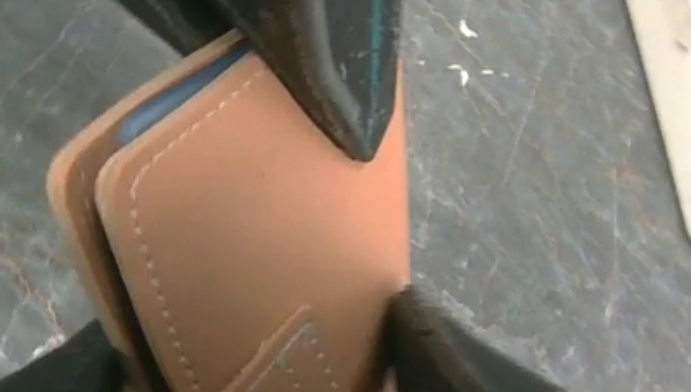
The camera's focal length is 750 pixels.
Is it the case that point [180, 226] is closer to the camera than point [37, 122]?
Yes.

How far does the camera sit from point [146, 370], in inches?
Approx. 3.8 inches.

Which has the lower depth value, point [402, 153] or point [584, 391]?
Point [402, 153].

